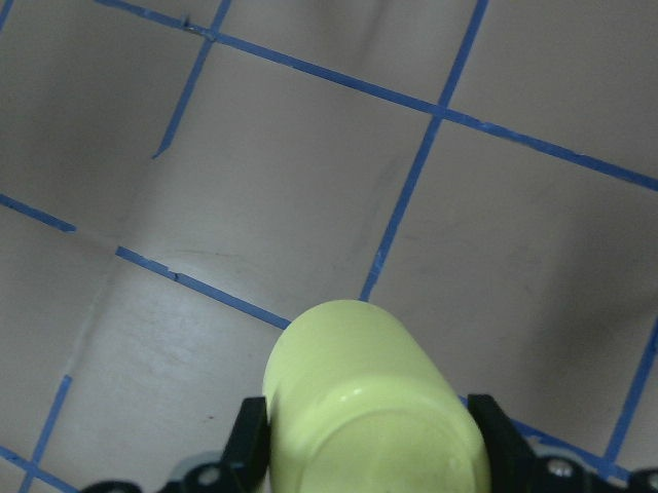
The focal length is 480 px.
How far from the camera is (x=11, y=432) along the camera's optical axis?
487mm

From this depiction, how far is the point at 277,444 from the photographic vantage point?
13.0 centimetres

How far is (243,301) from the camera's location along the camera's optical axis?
1.503 ft

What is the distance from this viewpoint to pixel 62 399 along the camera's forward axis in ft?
1.57

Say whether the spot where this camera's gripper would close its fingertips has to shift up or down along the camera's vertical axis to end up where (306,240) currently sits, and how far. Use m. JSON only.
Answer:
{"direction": "up", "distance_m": 0.063}

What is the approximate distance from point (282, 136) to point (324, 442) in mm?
380

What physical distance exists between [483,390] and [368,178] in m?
0.22

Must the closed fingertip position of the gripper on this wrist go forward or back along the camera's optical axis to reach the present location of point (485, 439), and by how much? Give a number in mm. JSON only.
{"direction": "back", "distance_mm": 27}

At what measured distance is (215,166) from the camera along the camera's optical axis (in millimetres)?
472

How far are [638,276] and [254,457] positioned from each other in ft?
1.30

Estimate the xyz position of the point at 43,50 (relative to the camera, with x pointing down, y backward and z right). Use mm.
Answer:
(-212, -513, -310)

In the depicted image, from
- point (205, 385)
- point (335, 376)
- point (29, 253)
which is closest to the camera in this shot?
point (335, 376)

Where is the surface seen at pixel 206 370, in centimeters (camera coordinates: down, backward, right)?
(11.9, -45.9, -12.0)

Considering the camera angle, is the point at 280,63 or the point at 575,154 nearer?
the point at 575,154

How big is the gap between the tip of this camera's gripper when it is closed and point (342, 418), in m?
0.04

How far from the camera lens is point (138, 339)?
472mm

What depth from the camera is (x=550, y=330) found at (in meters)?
0.41

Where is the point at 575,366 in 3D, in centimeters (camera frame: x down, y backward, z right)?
(10.2, -40.7, 20.8)

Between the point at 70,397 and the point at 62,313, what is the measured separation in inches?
3.35

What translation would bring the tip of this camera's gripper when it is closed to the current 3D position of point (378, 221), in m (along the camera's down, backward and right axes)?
(-0.081, -0.283, 0.032)

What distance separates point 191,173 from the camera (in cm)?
47.5

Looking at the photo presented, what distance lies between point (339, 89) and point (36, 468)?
0.48 m

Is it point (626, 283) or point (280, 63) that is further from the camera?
point (280, 63)

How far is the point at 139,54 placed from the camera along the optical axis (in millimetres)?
494

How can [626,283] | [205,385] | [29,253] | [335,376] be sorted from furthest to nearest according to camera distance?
[29,253], [205,385], [626,283], [335,376]

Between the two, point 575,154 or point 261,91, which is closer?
point 575,154

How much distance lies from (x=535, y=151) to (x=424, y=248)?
0.13 m
